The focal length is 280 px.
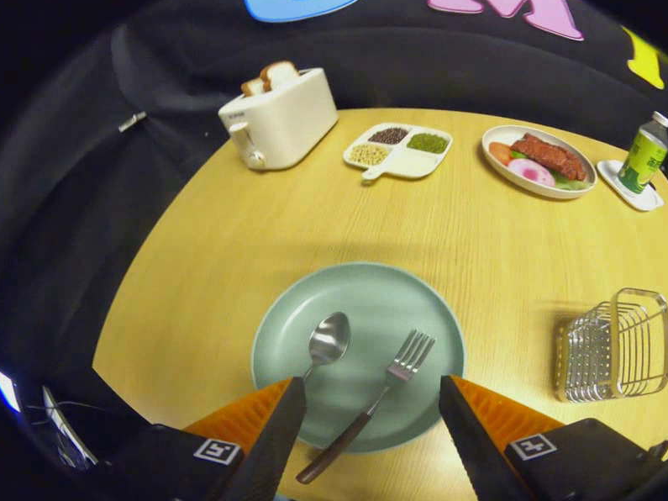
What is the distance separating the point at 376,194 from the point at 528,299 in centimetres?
25.9

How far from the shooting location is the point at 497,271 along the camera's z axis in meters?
0.27

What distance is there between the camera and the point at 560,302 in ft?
0.72

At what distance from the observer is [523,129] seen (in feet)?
1.29

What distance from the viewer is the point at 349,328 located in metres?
0.26

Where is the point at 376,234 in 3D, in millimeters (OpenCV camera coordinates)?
(52, -24, 342)

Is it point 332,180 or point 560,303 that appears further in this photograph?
point 332,180

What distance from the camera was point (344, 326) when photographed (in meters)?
0.26

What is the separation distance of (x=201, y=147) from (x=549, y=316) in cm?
107.9

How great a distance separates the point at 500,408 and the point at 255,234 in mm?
384

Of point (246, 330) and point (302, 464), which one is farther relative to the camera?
point (246, 330)

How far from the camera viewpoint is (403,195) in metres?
0.38

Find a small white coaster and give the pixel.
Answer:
(646, 201)

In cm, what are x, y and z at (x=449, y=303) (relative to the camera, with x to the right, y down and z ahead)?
(11.7, 6.2, 25.9)

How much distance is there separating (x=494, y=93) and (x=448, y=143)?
0.29 metres

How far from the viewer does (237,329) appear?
307 millimetres

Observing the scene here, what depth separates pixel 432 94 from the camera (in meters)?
0.54

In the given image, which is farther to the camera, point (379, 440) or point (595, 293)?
point (595, 293)
